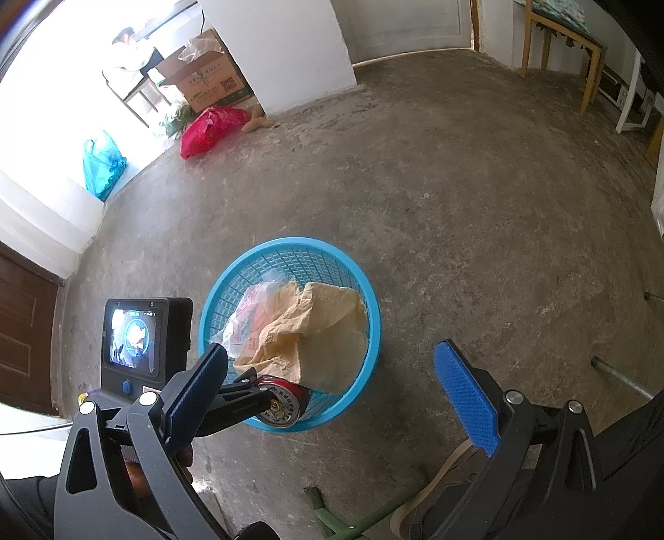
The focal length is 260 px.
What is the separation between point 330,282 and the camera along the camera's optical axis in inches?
15.29

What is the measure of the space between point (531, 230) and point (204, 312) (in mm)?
693

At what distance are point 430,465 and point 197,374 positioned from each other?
1.530 ft

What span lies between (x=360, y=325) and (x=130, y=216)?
1.305 m

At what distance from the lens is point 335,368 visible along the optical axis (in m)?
0.291

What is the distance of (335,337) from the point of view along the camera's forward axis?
29.5 cm

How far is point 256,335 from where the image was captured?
30.0 centimetres

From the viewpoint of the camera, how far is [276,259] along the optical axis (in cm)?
36.9

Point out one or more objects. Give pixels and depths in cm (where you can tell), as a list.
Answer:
- cardboard box (208,73): 85.4 cm
- blue plastic basket (372,328): 27.0 cm
- red can (284,405): 23.8 cm
- red bag (210,129): 85.7 cm
- wooden chair (566,31)
- blue bag (102,164)

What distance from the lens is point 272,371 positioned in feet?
0.842

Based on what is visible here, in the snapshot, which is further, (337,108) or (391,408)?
(337,108)

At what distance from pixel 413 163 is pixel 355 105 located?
16.23 inches

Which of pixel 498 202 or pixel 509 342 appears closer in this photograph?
pixel 509 342

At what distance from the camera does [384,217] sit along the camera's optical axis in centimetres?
57.6

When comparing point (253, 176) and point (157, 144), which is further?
point (157, 144)

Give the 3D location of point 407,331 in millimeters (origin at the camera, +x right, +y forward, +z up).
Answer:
(149, 462, -106)

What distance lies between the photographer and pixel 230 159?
868 mm

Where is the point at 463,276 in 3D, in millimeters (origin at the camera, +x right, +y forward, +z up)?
(274, 471, -2)
